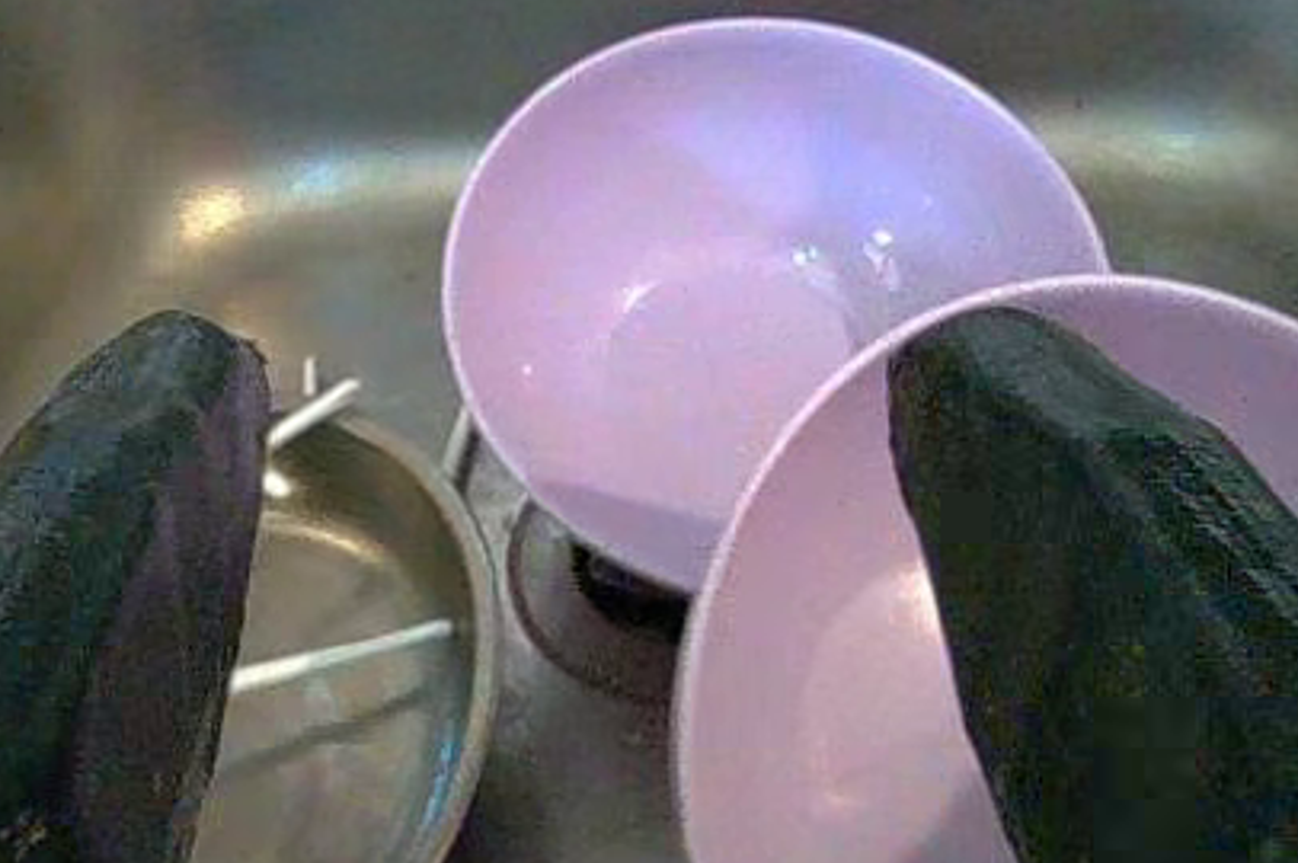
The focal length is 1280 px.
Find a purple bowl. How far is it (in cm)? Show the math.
Location: (724, 199)
Edges: (488, 440), (953, 76)
Size in the image = sqrt((953 - 488)^2 + (440 - 76)^2) = 591 px
Actual size ≈ 13.9 cm
Distance from the camera = focal length * actual size / size in the image = 1280 * 13.9 / 591 = 30.1 cm
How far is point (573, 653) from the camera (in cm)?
30.5
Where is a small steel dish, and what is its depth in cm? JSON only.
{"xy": [346, 768], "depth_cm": 27.0}
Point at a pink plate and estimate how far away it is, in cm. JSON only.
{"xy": [804, 823], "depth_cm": 19.5}
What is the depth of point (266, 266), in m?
0.394
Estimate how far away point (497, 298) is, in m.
0.304
